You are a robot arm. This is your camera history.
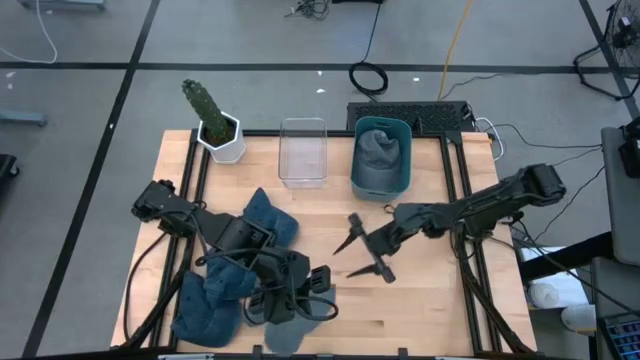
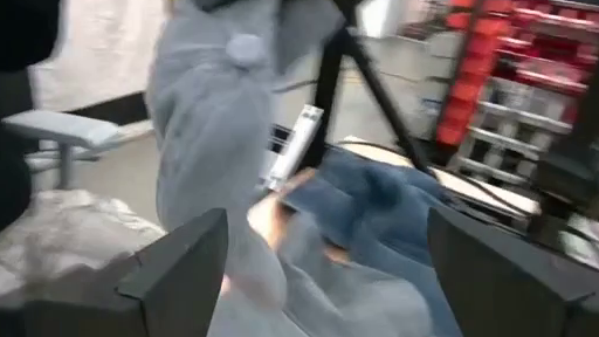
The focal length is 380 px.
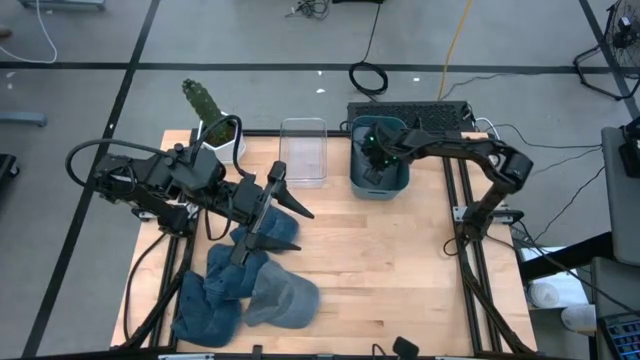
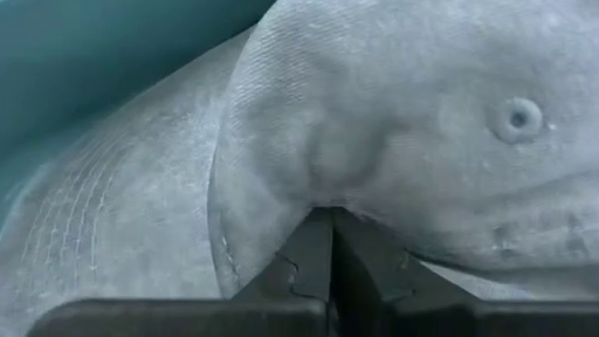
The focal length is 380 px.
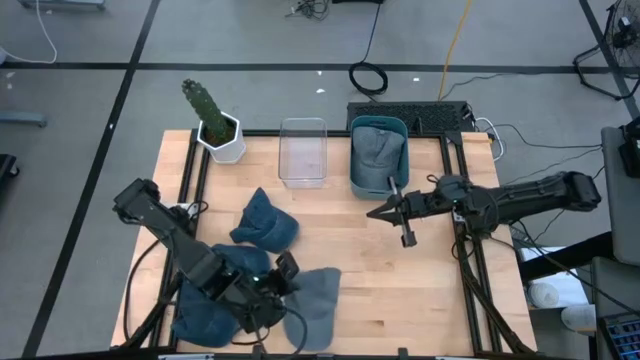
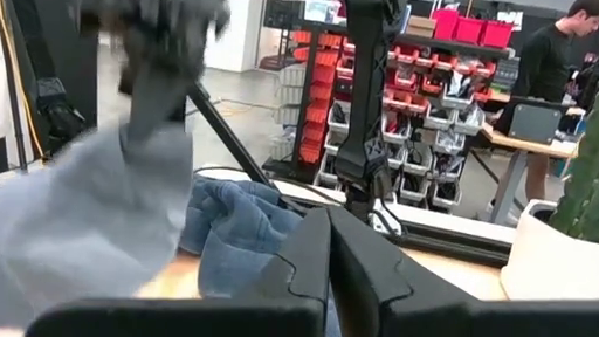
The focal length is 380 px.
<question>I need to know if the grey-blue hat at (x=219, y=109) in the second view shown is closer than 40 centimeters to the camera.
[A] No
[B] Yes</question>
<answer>[B] Yes</answer>
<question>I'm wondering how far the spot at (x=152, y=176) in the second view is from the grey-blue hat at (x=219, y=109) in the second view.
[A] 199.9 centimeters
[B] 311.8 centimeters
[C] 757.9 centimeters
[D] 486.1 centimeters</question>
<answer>[A] 199.9 centimeters</answer>
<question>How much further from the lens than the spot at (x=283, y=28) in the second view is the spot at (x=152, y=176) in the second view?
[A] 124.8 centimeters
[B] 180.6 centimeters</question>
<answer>[B] 180.6 centimeters</answer>
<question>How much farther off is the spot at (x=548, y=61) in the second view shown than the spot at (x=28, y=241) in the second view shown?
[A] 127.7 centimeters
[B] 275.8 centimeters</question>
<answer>[A] 127.7 centimeters</answer>
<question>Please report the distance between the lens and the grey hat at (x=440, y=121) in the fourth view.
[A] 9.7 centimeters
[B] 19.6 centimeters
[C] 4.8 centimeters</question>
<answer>[A] 9.7 centimeters</answer>
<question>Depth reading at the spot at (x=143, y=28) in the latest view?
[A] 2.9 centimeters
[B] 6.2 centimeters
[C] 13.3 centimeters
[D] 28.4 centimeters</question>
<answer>[D] 28.4 centimeters</answer>
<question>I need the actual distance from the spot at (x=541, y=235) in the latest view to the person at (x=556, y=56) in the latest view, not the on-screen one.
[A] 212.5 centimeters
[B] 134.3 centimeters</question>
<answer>[A] 212.5 centimeters</answer>
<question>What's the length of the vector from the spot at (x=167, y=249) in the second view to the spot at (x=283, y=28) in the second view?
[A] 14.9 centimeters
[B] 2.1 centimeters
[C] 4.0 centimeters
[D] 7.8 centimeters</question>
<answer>[A] 14.9 centimeters</answer>
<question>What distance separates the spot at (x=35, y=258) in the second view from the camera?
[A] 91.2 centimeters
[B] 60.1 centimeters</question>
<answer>[B] 60.1 centimeters</answer>
